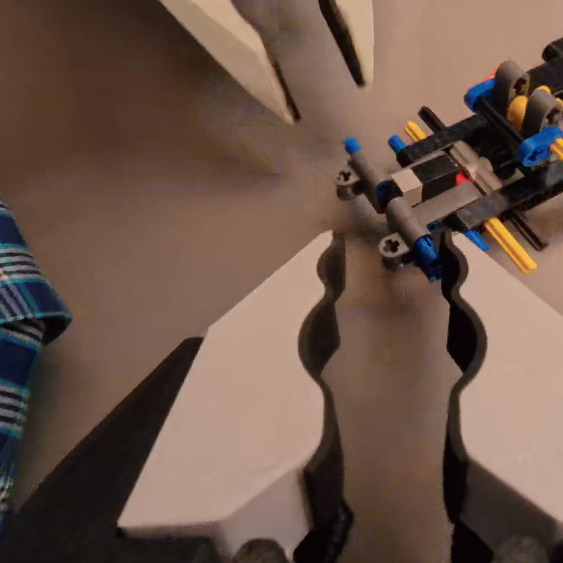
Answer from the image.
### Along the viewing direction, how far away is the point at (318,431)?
In this image, the depth of the point at (318,431) is roughly 0.075 m.

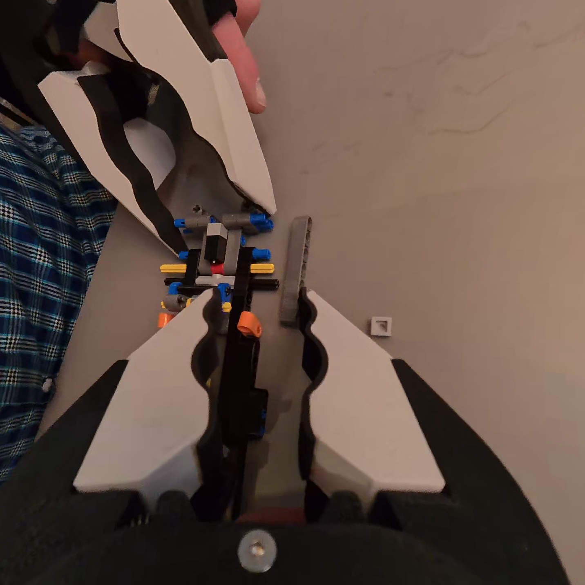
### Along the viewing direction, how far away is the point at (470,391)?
In this image, the depth of the point at (470,391) is roughly 0.130 m.

